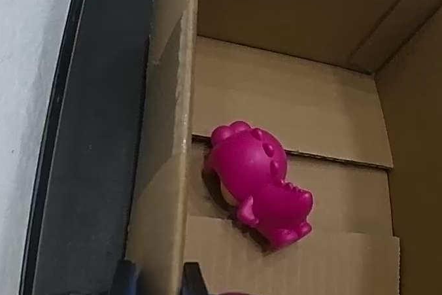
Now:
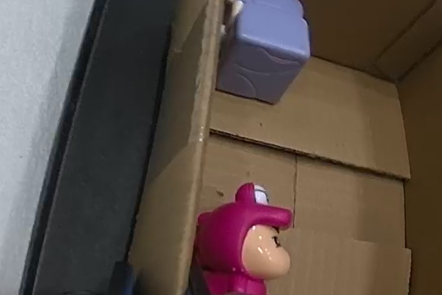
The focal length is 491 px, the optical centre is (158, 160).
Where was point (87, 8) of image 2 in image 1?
[66, 16]
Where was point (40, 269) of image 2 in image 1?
[40, 263]
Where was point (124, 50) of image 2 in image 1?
[104, 53]
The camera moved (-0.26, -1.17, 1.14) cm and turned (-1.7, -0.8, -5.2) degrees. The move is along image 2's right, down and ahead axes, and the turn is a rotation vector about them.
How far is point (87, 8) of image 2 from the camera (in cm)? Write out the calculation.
Same point in image 1: (66, 16)
Lens distortion: too large to triangulate
Depth ≈ 25.5 cm
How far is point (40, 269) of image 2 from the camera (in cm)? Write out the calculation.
Same point in image 1: (40, 263)
Lens distortion: too large to triangulate
Depth ≈ 20.2 cm
